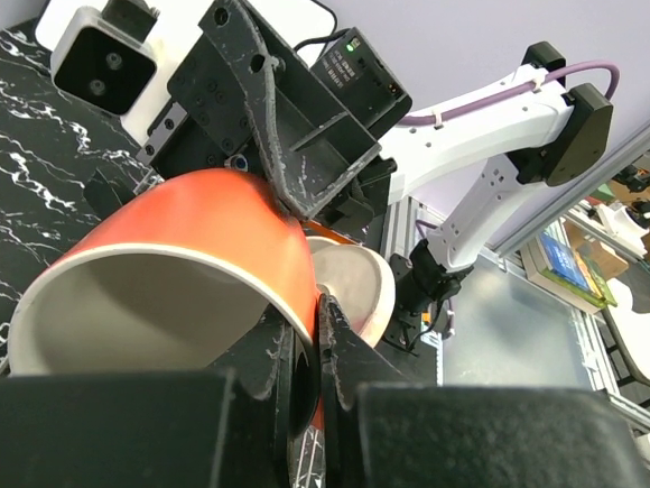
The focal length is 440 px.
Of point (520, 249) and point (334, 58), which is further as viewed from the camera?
point (520, 249)

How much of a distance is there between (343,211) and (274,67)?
16.6cm

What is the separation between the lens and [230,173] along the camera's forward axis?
0.520 feet

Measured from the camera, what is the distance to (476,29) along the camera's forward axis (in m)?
0.761

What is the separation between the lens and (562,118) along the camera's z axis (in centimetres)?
39.4

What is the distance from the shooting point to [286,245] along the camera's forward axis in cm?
12.8

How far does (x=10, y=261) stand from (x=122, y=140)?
0.269 metres

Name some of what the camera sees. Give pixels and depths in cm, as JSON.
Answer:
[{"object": "mug", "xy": [180, 254], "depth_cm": 9.8}]

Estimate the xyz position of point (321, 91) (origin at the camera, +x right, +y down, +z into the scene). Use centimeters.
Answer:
(-0.2, -7.0, 20.2)

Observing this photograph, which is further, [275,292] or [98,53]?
[98,53]

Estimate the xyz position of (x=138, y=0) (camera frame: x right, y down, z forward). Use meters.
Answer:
(-0.098, -0.128, 0.226)

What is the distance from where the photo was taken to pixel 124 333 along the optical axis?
0.479ft

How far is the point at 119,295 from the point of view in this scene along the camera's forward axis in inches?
5.76

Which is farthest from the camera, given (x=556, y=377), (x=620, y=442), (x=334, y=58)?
(x=556, y=377)

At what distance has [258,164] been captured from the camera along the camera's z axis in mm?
236

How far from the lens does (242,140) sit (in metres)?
0.221

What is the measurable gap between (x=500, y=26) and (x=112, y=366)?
830 mm

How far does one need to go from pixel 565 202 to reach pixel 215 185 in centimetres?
95.9
